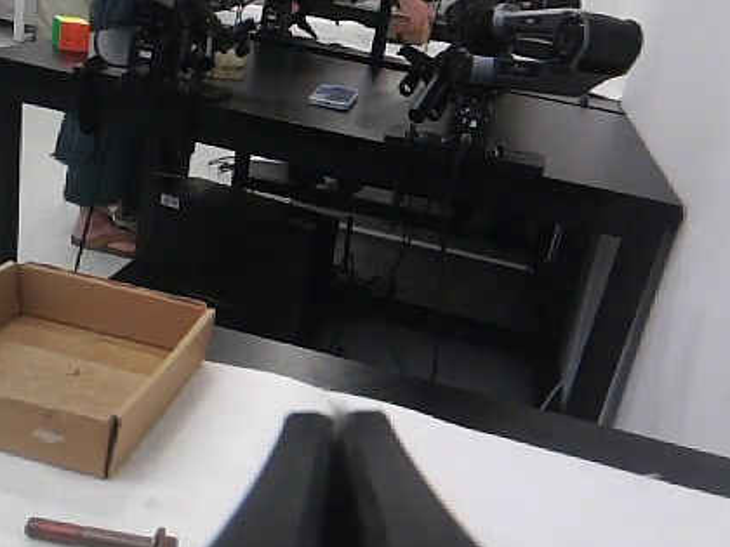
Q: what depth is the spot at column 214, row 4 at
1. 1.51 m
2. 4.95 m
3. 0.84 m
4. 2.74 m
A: 1
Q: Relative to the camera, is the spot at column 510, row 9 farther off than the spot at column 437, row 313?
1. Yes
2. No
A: 2
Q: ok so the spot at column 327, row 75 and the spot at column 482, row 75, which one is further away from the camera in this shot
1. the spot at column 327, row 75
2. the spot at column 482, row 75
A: 1
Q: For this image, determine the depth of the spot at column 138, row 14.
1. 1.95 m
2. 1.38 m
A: 2
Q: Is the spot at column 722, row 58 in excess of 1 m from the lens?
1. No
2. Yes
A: 2
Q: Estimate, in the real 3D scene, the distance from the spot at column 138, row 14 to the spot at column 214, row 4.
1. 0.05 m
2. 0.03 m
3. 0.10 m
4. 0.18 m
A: 4
